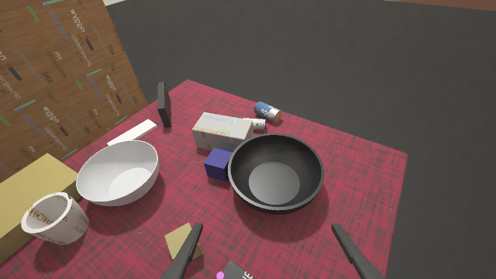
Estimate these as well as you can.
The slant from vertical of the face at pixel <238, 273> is 90 degrees.
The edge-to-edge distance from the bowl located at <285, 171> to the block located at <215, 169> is 0.5cm.
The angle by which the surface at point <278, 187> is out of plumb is 90 degrees.
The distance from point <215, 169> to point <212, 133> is 6.2cm.
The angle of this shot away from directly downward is 45 degrees.
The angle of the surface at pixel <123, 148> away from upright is 15 degrees.
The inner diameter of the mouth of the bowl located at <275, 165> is 12.4cm.
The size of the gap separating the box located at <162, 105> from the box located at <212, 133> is 7.3cm.
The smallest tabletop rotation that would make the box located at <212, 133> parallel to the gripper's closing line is 16 degrees.
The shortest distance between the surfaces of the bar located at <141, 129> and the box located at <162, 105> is 1.5cm.
